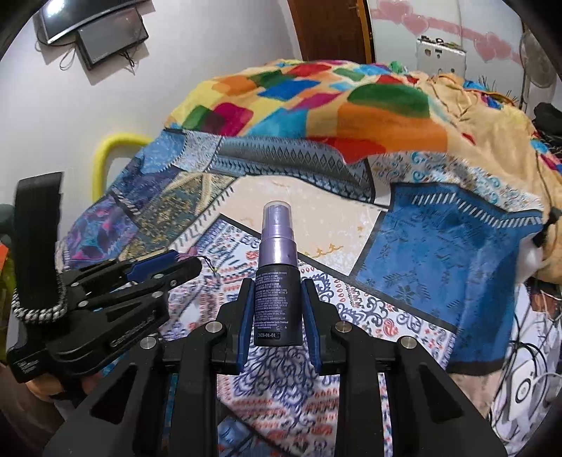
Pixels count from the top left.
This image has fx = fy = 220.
Before I do anything, I need to know how wide the small dark spray bottle at (278, 311) is.
23 millimeters
i need the depth for the small dark spray bottle at (278, 311)
100 millimeters
